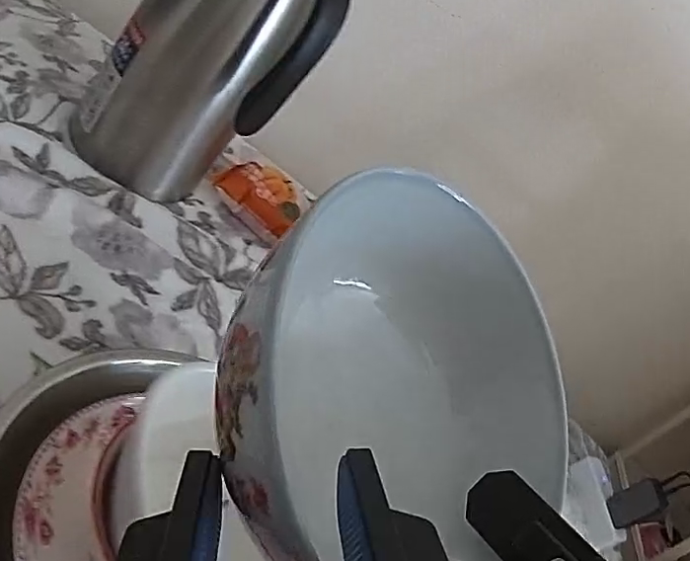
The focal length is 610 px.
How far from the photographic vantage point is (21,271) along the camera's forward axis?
0.339 m

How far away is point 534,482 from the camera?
16.6 centimetres

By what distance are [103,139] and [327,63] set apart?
27.8 centimetres

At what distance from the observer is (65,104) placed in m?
0.471

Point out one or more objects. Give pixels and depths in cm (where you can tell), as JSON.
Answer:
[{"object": "white bowl", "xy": [169, 452]}, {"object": "light blue bowl", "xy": [404, 363], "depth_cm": 17.7}, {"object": "pink-flowered plate", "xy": [59, 503], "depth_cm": 23.8}, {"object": "wide grey plate", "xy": [40, 412], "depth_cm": 24.4}, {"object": "steel thermos jug", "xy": [217, 67], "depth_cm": 41.0}]

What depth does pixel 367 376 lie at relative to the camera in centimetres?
16.8

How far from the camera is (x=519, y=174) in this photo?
2.191 feet

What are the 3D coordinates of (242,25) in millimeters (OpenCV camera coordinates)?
(-68, -180, 395)

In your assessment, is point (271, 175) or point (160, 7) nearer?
point (160, 7)

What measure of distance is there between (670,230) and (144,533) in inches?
29.43

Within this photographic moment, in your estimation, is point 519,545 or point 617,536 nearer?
point 519,545

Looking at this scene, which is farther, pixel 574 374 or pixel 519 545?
pixel 574 374

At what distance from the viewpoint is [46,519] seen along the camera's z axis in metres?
0.228

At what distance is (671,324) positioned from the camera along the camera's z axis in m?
0.746

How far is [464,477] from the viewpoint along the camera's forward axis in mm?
171

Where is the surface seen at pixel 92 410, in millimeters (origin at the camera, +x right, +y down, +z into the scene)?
(-119, 61, 265)

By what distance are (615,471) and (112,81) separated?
2.701 feet

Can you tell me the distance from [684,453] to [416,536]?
0.919 meters
